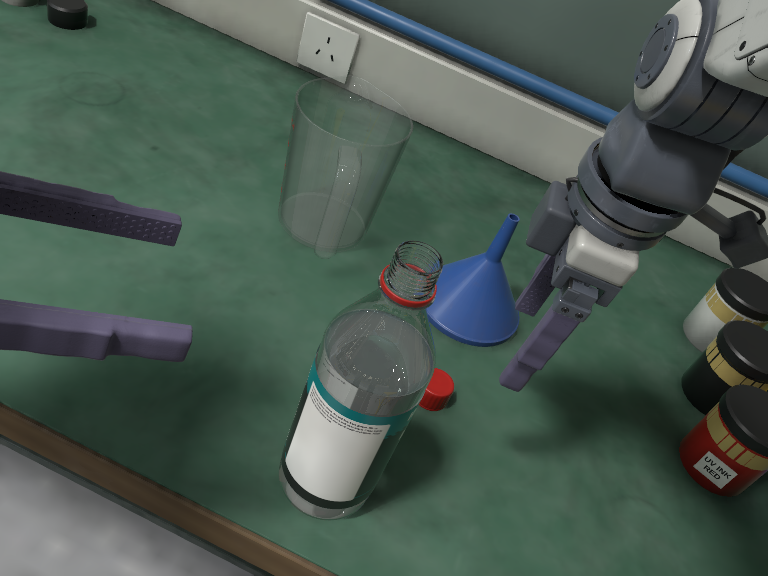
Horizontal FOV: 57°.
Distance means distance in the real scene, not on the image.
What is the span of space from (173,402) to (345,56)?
59.5 cm

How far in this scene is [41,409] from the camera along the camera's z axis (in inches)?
21.30

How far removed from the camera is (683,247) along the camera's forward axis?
3.241ft

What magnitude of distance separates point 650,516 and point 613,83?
22.63 inches

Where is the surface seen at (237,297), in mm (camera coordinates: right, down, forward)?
(-140, 9, 681)

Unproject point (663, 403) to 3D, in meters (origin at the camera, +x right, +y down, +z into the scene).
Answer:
(0.293, 0.121, 0.747)

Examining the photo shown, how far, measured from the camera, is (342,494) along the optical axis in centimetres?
51.2

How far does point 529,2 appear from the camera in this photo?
92.7 centimetres

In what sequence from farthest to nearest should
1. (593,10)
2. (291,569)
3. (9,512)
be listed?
(9,512), (593,10), (291,569)

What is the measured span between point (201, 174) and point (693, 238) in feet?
2.152

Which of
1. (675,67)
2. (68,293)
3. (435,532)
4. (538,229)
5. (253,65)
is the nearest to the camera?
(675,67)

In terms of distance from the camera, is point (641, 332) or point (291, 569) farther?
point (641, 332)

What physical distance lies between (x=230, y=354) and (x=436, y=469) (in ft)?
0.673

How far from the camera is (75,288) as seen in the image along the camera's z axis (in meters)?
0.633

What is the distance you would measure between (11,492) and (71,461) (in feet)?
3.115

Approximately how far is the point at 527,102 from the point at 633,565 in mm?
594

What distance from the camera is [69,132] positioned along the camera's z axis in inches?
30.86

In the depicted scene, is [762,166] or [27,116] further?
[762,166]

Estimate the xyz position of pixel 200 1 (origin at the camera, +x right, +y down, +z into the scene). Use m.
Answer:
(-0.263, -0.410, 1.022)

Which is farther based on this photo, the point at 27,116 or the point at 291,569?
the point at 27,116

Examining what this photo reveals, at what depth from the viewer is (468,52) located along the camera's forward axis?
94.6 cm

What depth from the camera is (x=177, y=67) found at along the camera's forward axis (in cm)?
94.4

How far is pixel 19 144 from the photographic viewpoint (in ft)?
2.449
